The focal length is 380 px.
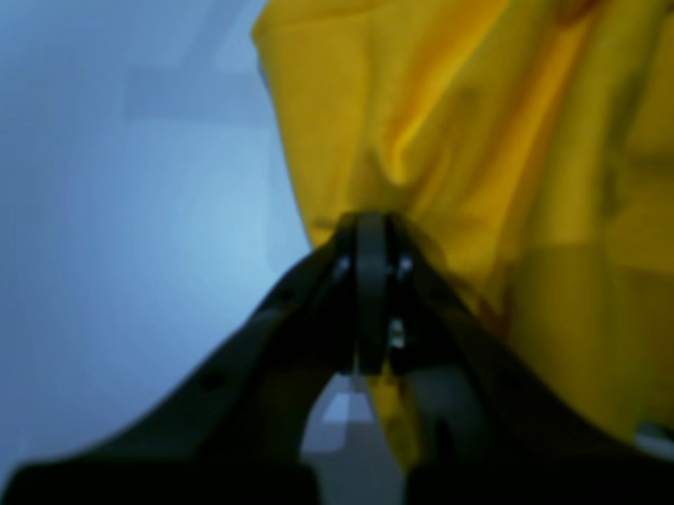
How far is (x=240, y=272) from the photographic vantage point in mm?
134

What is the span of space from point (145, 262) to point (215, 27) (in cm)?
8.3

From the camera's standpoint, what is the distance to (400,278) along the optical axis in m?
0.096

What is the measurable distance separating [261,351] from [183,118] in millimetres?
98

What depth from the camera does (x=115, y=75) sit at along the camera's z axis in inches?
5.39

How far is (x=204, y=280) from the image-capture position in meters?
0.135

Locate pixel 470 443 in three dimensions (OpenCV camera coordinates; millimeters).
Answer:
(23, 33, 64)

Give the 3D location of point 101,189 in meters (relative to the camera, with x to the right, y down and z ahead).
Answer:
(-0.081, -0.022, 0.139)

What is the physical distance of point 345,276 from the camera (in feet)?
0.318

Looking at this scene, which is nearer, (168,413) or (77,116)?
(168,413)

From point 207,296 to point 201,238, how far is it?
0.020m

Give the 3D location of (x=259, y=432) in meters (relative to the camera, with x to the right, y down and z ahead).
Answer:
(-0.013, 0.031, 0.066)

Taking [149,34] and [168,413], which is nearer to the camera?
[168,413]

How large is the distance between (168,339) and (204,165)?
0.062m

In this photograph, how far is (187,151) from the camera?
135mm

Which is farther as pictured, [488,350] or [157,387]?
[157,387]

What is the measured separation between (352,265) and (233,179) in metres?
0.059

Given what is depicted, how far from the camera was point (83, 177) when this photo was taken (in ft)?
0.460

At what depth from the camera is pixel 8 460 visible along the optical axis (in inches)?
5.98

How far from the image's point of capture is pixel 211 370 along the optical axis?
67 millimetres

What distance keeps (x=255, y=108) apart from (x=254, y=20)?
0.100 feet
